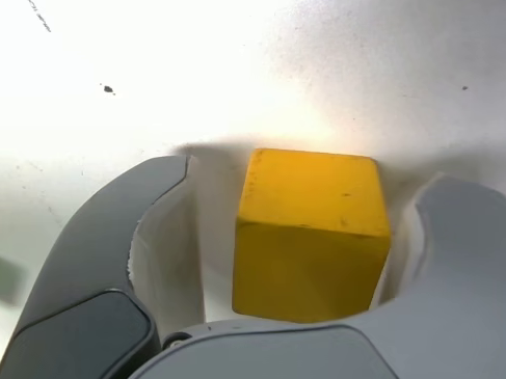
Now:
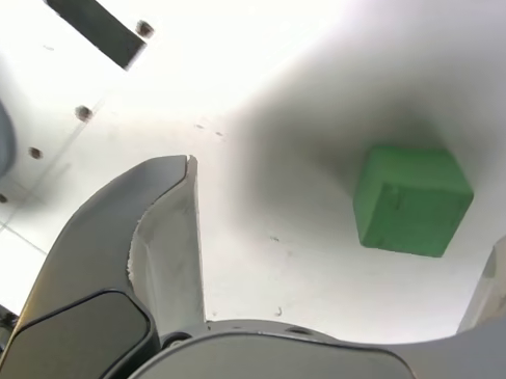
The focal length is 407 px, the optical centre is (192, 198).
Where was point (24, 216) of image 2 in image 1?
out of view
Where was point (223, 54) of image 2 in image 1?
out of view
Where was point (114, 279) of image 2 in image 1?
on the gripper
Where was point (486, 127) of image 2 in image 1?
[12, 243]
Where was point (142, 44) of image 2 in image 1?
out of view
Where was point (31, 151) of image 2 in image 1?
out of view
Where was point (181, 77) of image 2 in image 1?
out of view
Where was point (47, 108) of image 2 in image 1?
out of view
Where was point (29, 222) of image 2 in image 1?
out of view
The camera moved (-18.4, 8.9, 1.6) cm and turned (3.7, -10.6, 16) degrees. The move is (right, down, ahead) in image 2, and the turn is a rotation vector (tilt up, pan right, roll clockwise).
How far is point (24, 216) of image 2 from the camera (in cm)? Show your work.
Same point in image 1: out of view, so can't triangulate
Estimated depth: about 30.5 cm
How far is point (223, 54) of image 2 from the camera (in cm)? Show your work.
Same point in image 1: out of view, so can't triangulate
Estimated depth: about 20.2 cm
